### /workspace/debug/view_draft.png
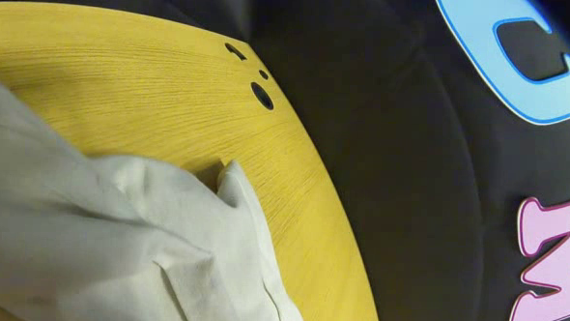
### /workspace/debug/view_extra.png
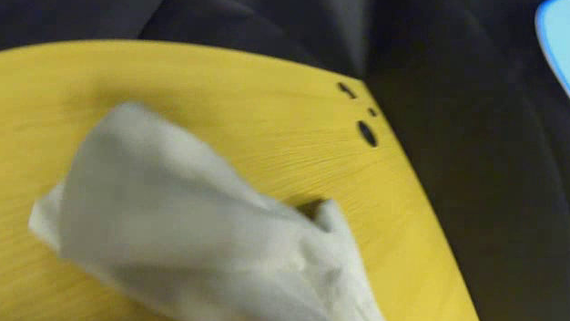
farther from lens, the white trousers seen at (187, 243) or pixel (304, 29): pixel (304, 29)
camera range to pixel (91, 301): 3.5 in
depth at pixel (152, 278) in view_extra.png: 4.1 in
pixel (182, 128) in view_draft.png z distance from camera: 9.1 in
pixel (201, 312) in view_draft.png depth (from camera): 5.4 in
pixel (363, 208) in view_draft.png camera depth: 19.5 in
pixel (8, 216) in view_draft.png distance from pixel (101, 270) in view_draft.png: 1.8 in
